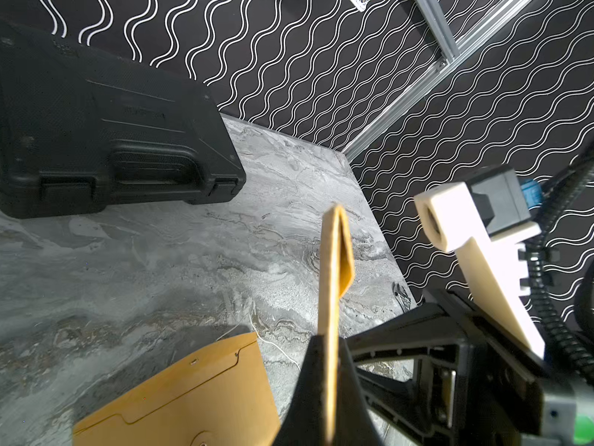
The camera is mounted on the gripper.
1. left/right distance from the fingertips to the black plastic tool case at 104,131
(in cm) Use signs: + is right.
-22.7
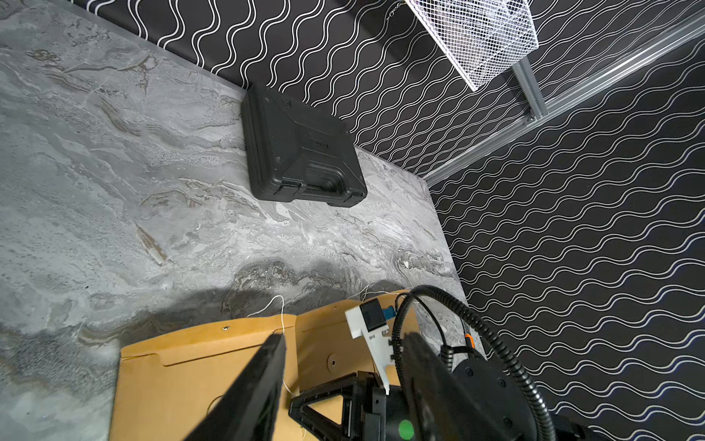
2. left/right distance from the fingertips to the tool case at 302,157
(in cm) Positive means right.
-7.5
